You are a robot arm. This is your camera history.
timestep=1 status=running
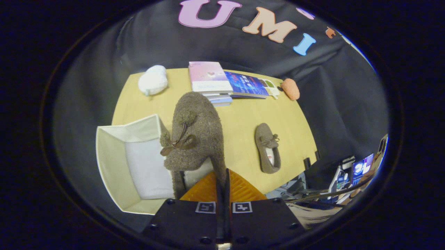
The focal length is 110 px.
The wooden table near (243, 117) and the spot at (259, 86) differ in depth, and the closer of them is the wooden table near (243, 117).
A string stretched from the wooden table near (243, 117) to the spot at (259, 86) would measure 11 inches.
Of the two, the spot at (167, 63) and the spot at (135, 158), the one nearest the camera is the spot at (135, 158).
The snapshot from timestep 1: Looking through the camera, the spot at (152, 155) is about 13 inches away.
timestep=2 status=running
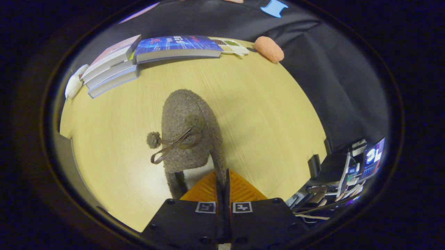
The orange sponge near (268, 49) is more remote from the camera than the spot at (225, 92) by 4 inches.
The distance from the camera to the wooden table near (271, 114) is 11 inches.
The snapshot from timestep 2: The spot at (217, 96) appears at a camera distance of 10 inches.
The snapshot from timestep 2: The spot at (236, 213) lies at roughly 2 inches from the camera.
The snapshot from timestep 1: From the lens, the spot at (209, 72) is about 18 inches away.
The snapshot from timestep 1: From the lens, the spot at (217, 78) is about 18 inches away.
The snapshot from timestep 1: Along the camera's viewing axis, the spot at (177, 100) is 18 inches out.
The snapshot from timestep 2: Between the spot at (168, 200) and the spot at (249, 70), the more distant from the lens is the spot at (249, 70).
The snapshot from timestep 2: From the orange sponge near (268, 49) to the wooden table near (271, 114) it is 15 inches.
